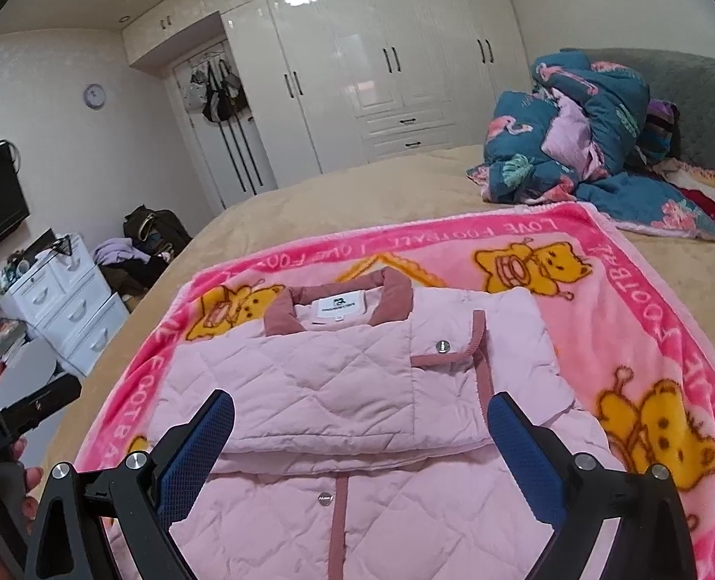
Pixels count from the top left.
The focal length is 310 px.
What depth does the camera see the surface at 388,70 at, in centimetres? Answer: Approximately 203.0 cm.
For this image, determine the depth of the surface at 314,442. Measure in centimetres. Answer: Around 26.6 cm.
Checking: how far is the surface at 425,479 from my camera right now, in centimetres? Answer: 24.1 cm.
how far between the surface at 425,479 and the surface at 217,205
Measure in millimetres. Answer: About 3640 mm apart.
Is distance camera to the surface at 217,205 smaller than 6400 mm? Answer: Yes
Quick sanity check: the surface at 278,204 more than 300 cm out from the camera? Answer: No
